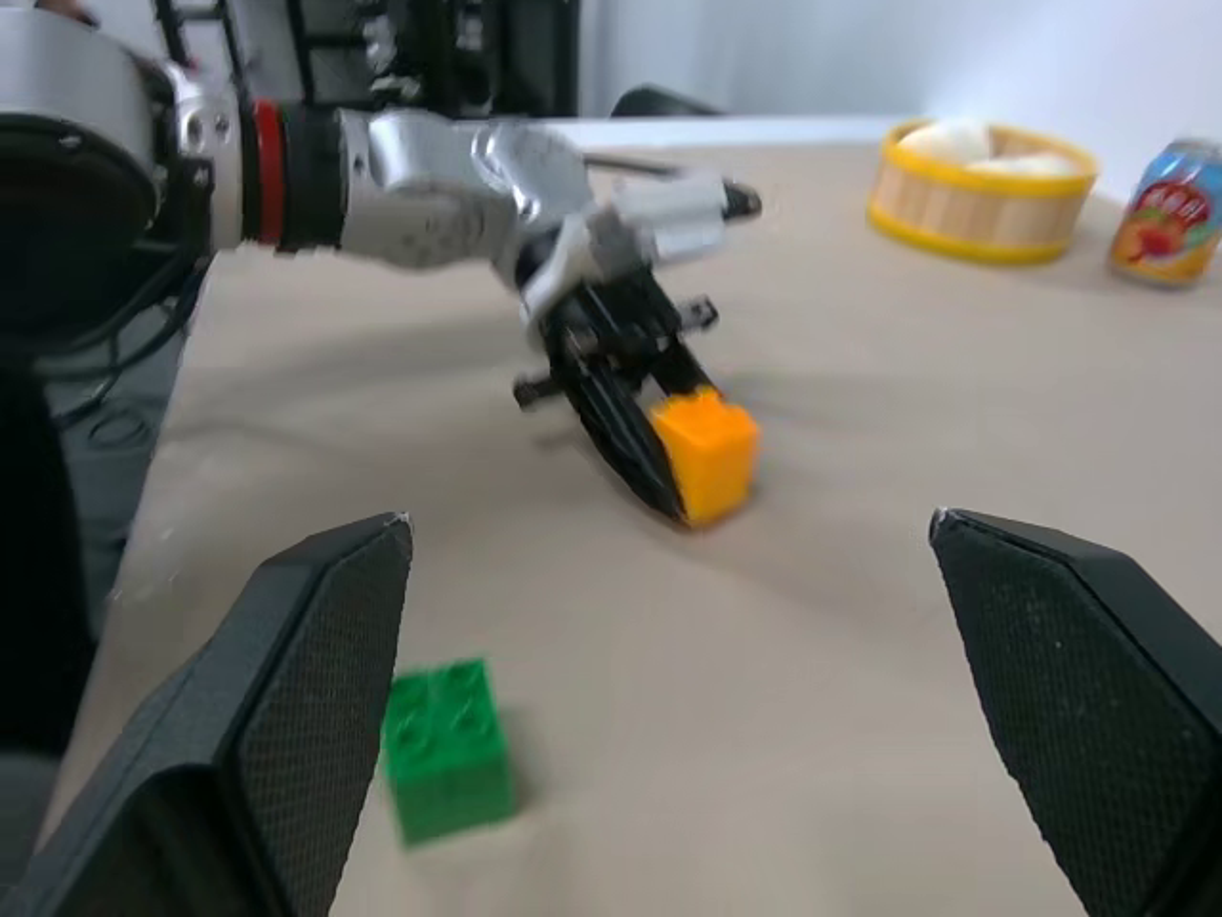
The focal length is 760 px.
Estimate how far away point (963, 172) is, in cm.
55.0
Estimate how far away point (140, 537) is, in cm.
28.3
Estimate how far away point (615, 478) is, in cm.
32.6
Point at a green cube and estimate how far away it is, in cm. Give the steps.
Position in the image: (443, 747)
Edge pixels: (424, 668), (464, 830)
Size in pixels = sqrt((464 - 424)^2 + (830 - 668)^2) = 167 px
True size ≈ 4.4 cm
Depth = focal length * true size / size in pixels = 760 * 4.4 / 167 = 20.0 cm
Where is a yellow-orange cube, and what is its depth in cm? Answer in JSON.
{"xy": [705, 453], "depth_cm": 28.3}
